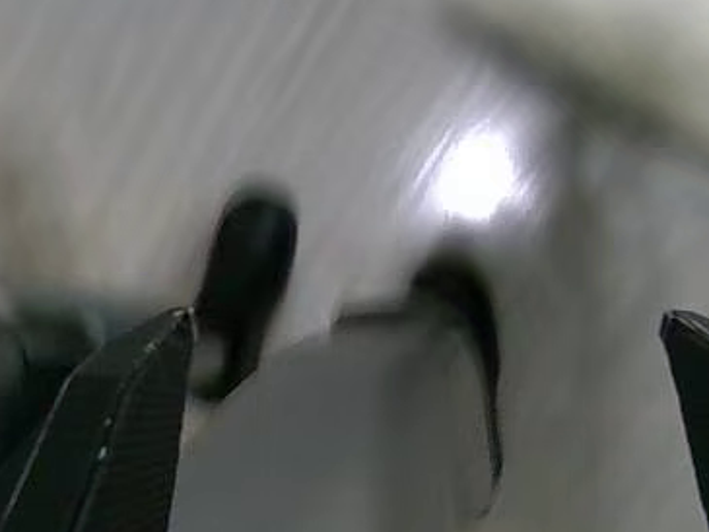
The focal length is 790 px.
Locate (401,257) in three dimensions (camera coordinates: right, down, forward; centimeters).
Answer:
(3.6, -0.7, 60.7)

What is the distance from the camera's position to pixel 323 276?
2.033 feet

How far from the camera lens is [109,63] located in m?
0.635

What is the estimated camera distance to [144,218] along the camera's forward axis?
63.4cm

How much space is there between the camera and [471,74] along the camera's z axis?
22.40 inches

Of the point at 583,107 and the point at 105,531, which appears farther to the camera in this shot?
the point at 583,107

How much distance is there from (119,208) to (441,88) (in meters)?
0.277

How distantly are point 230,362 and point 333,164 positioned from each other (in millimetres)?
172

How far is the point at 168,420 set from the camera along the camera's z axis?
101 millimetres

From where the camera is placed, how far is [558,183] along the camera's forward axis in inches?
22.46

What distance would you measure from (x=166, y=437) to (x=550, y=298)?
0.509 metres

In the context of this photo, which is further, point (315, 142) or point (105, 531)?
point (315, 142)

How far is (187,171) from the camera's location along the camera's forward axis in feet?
2.071

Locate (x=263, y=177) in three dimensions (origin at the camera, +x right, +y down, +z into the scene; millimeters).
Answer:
(-72, -70, 614)

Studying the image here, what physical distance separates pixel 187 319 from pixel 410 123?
500mm

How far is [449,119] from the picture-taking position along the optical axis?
0.581 metres

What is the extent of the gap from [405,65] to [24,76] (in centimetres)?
32.2

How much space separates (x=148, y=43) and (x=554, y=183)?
0.340 m

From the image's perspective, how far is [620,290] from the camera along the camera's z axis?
22.46 inches

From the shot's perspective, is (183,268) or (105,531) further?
(183,268)

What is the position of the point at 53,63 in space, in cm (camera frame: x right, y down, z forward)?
(-25.1, -16.9, 64.5)
